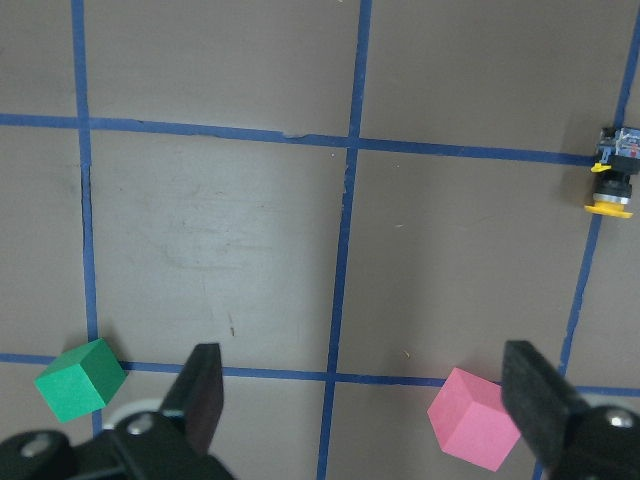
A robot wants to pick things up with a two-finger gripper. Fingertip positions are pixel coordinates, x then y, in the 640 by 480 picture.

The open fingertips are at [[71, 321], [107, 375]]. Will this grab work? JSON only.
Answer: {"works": false, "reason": "finger_hits_object"}

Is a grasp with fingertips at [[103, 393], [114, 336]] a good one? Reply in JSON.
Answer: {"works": false, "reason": "finger_hits_object"}

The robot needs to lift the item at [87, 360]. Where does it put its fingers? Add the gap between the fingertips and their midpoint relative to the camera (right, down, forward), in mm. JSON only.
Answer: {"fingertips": [[58, 346], [113, 401]], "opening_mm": 74, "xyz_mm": [-233, 132, 451]}

